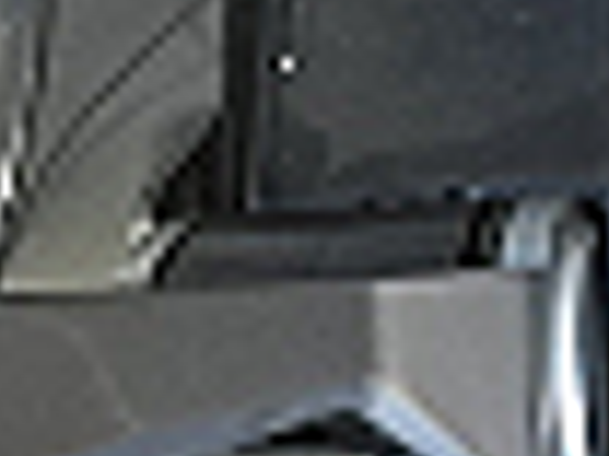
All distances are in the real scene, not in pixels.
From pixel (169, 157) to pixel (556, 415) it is 10 inches.
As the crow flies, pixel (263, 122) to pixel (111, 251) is 4 inches.
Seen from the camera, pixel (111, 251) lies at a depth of 20 inches.
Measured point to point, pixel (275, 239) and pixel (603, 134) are 6 inches apart.
